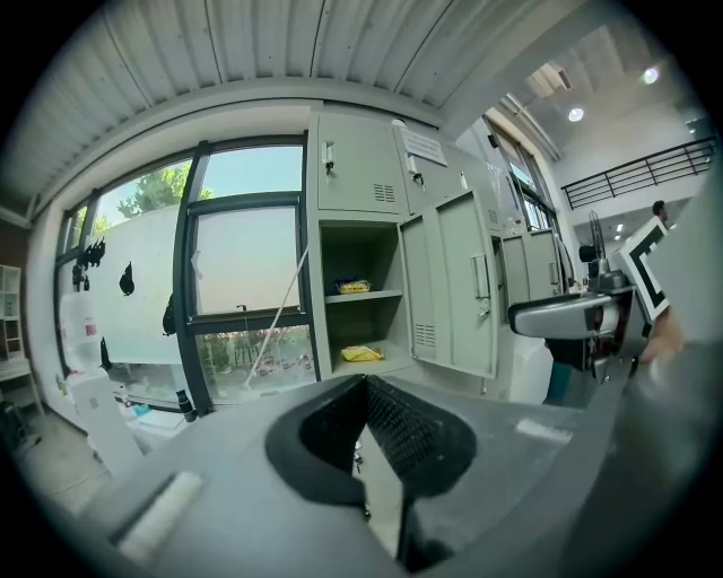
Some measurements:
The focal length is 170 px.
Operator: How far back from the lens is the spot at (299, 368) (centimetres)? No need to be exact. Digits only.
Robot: 114
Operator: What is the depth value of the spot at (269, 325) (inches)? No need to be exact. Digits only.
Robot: 39
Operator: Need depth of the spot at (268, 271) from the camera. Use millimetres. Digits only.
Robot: 1053
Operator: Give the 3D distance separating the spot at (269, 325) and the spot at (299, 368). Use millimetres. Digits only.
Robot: 398
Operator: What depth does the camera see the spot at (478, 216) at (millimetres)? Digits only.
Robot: 306
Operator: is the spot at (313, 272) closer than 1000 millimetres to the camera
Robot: yes
